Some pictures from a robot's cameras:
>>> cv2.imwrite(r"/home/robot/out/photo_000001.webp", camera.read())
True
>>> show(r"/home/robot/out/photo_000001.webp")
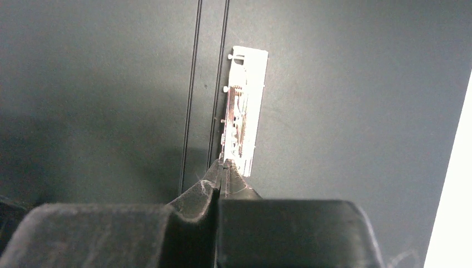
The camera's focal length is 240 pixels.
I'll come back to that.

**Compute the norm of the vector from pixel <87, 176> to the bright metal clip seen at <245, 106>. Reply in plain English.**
Roughly 128 mm in a straight line.

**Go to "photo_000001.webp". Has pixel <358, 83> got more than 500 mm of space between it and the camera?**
No.

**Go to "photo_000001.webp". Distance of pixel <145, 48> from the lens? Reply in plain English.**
169 mm.

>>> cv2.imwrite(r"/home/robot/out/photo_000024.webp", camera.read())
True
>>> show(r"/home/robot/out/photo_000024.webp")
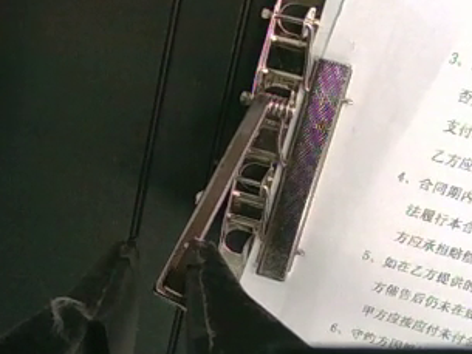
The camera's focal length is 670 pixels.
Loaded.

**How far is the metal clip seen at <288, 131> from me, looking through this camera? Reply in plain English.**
Looks like 195 mm.

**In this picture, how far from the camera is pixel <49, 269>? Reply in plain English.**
Looks like 220 mm.

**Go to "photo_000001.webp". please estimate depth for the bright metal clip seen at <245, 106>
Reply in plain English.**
The depth is 188 mm.

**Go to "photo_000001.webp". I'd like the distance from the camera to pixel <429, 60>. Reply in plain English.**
Roughly 214 mm.

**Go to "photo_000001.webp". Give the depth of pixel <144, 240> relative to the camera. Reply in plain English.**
About 31 mm from the camera.

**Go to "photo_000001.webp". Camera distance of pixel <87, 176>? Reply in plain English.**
Roughly 176 mm from the viewpoint.

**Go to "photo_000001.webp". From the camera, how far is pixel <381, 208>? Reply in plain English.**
It's roughly 230 mm from the lens.

